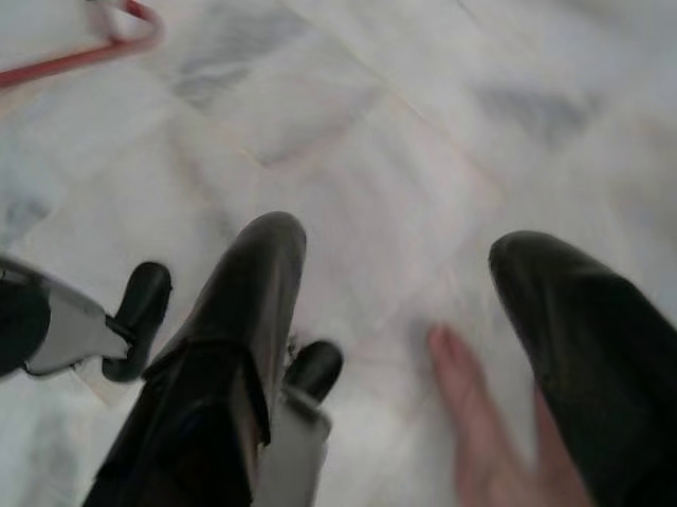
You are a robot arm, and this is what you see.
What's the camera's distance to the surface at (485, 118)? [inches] Looks like 27.7 in.
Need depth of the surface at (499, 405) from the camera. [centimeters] Looks like 64.2 cm.
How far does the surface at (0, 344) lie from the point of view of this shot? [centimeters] Roughly 35.9 cm.
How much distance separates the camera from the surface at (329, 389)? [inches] That's 25.3 in.
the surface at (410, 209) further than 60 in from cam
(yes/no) No
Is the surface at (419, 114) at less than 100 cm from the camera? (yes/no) Yes
